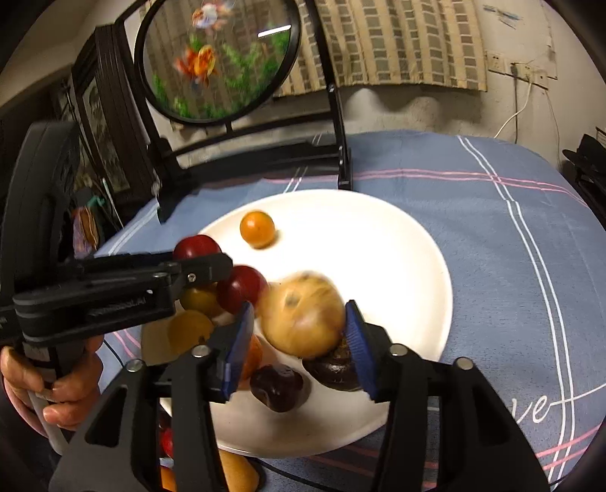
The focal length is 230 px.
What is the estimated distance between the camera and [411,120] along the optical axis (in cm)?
74.4

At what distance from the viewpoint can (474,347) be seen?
11.6 cm

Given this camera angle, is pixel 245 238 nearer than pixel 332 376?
No

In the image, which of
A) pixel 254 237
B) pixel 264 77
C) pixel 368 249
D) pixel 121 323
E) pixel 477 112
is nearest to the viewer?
pixel 121 323

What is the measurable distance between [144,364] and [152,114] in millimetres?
1557

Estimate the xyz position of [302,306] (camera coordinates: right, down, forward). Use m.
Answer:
(0.001, 0.028, 0.108)

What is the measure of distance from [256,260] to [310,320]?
139 millimetres

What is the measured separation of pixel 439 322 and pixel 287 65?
0.331 metres

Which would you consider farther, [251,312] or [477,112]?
[477,112]

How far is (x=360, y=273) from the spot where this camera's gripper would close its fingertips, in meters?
0.079

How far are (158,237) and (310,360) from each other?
1.100 ft

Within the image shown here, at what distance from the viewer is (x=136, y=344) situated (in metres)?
0.181

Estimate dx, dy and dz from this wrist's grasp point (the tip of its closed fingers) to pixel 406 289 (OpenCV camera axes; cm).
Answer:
(7.8, -0.5, 2.9)

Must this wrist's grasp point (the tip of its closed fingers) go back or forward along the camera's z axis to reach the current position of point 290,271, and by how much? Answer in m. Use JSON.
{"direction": "forward", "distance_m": 0.083}

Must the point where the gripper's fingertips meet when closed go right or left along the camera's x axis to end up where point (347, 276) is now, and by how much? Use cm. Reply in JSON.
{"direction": "right", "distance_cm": 3.8}

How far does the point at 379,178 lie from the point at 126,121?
151.9 cm

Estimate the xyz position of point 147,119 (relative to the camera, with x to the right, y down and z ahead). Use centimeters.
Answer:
(-29.0, -24.4, 32.4)

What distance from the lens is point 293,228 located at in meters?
0.251

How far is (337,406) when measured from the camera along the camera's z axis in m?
0.113

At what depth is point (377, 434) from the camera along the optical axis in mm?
98

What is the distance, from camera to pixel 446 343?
127 millimetres

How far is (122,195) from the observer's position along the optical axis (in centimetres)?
129.0

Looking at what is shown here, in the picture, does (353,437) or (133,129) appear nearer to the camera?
(353,437)

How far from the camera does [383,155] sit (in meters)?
0.345

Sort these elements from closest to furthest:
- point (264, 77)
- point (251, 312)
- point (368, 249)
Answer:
point (251, 312) < point (368, 249) < point (264, 77)

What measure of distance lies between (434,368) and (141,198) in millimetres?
1623

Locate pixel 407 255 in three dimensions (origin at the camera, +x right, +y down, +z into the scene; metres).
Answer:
(0.086, 0.007, 0.172)
